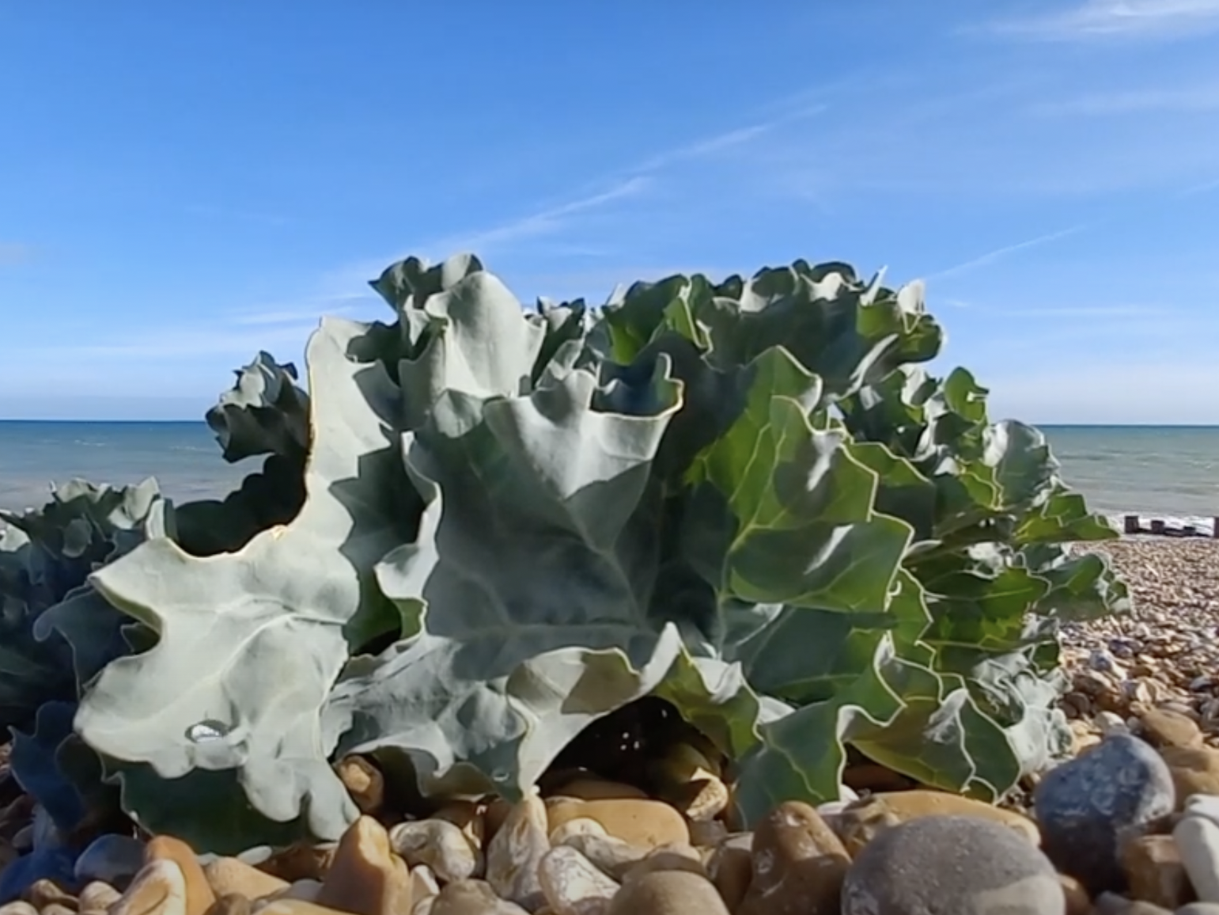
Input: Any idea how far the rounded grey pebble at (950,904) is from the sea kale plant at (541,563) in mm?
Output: 192
